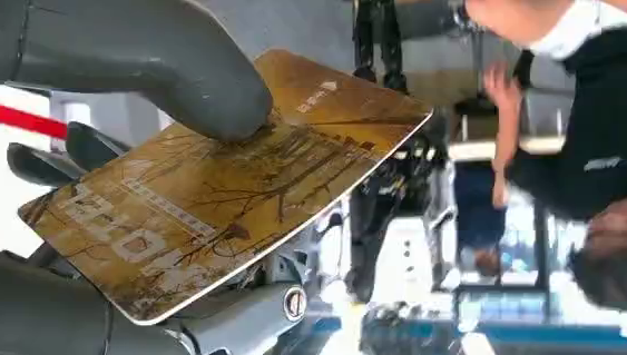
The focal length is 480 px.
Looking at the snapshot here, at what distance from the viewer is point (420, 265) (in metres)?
1.96

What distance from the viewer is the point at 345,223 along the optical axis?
1.99 metres

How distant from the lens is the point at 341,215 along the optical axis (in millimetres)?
1996

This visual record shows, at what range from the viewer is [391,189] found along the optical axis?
6.812ft

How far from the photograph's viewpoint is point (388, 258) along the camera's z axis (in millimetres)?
1958

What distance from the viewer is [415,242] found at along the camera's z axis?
1.98m

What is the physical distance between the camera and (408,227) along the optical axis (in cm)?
199.3
